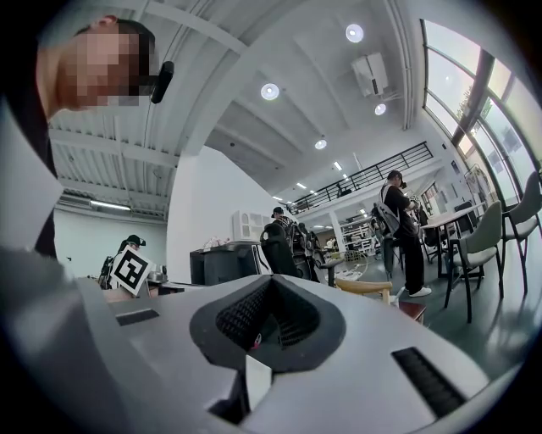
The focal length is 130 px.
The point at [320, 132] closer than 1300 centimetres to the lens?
yes
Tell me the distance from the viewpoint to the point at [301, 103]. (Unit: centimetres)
403.9 centimetres from the camera.
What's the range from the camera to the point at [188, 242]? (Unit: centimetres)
123.2 centimetres or so.
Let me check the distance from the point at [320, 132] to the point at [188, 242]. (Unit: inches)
Around 263.0 inches, point to point.
